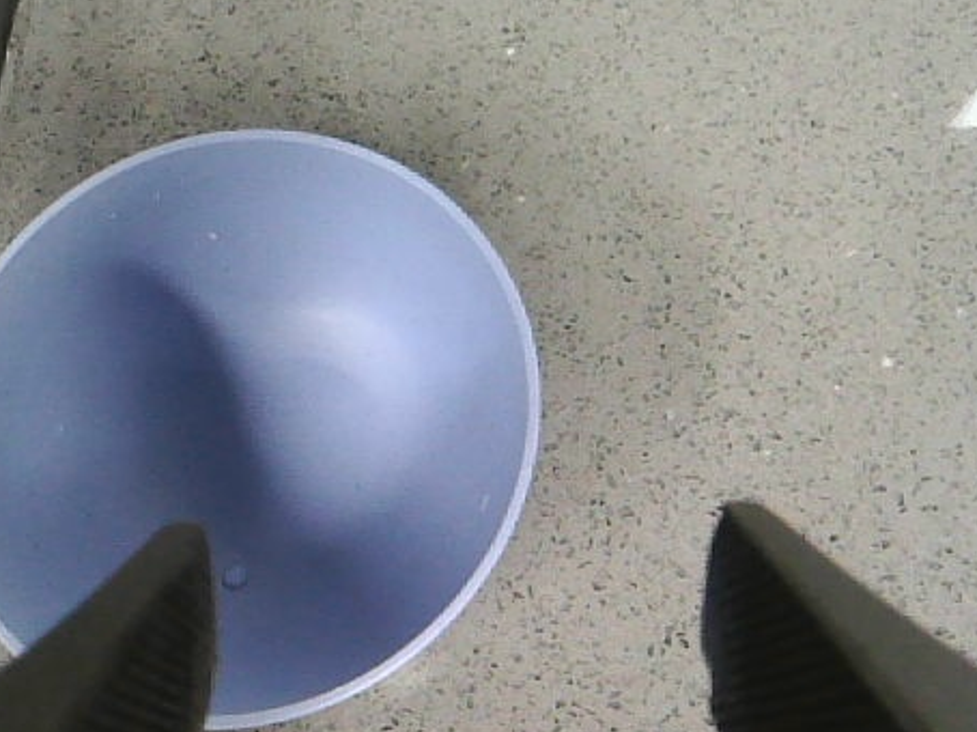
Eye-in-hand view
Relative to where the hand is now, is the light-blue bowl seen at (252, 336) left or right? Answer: Confirmed: left.
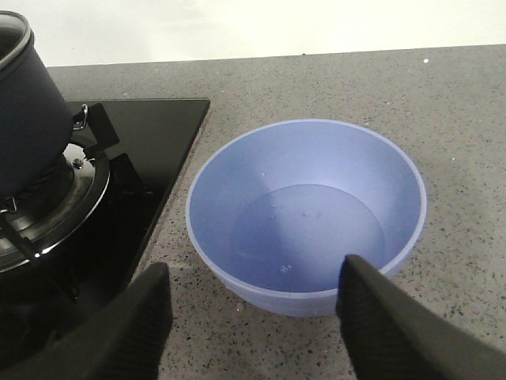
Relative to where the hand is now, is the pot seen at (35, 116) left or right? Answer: Confirmed: left.
